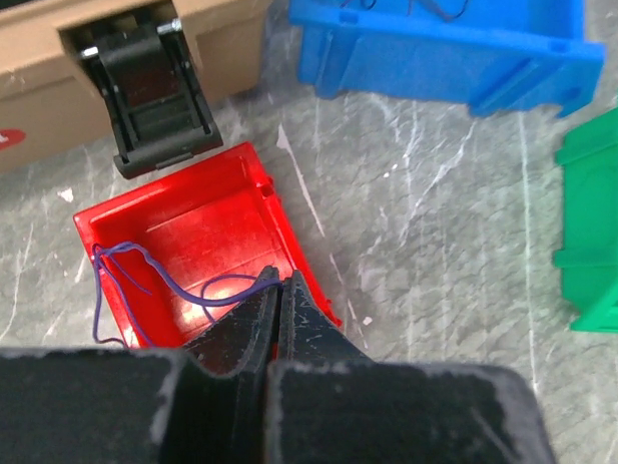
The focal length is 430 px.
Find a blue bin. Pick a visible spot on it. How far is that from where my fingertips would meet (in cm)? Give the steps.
Where the fingertips would meet: pixel (285, 277), depth ≈ 14.9 cm
Blue bin: pixel (509, 58), depth ≈ 28.6 cm
Forward = object depth − fingertip depth = 28.6 − 14.9 = 13.7 cm
Right of the fingertips ≈ 14.4 cm
Down from the fingertips ≈ -12.9 cm
Straight-line distance = √(forward² + right² + down²) = √(13.7² + 14.4² + (-12.9)²) = 23.7 cm
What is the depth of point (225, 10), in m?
0.19
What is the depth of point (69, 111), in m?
0.28
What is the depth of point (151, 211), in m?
0.30
